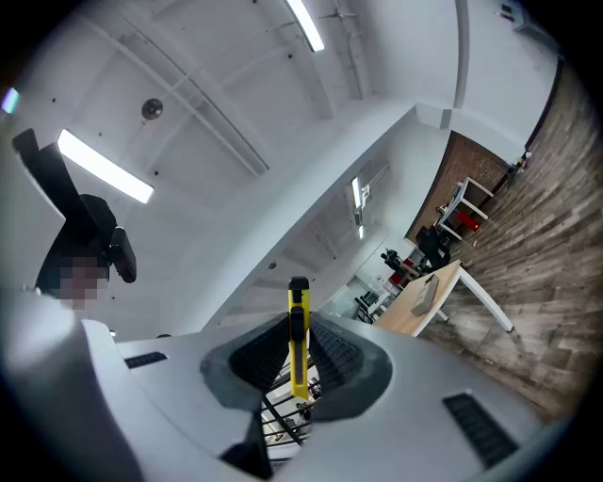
The depth of point (415,223) is 442 centimetres.
The camera's distance to point (382,154) is greater than its distance to point (229,243) by 134 centimetres.
The photo places point (430,216) at a depth of 353 centimetres.
The segment joining point (203,126) and point (382,154) has a length of 413 centimetres.
The range from the camera to point (267,168) is 217 centimetres.
Point (267,168) lies at a distance from point (430,216) of about 479 centimetres.
